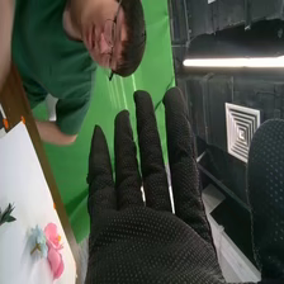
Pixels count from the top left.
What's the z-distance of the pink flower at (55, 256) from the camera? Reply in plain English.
Estimated at 1.1 feet.
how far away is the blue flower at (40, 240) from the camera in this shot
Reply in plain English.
The blue flower at (40, 240) sits about 0.9 feet away.
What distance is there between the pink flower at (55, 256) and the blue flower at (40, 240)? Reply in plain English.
0.2 feet
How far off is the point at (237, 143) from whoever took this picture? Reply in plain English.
Its depth is about 6.5 feet.
